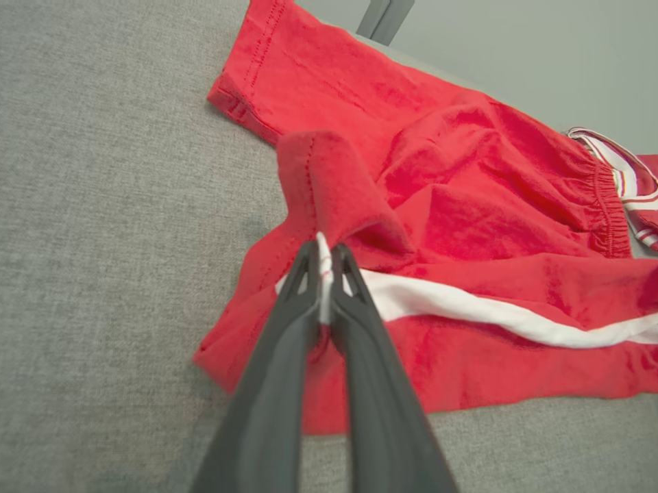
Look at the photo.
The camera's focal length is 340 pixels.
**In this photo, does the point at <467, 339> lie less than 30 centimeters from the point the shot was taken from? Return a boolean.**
true

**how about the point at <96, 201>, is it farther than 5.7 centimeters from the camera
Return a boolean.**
true

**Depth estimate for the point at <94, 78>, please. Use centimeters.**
The point at <94, 78> sits about 14.1 centimeters away.

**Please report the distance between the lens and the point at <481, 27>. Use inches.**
Somewhere near 23.6 inches.

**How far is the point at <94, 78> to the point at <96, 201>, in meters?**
Straight line: 0.069 meters.

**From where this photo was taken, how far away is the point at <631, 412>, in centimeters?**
Approximately 19.3 centimeters.

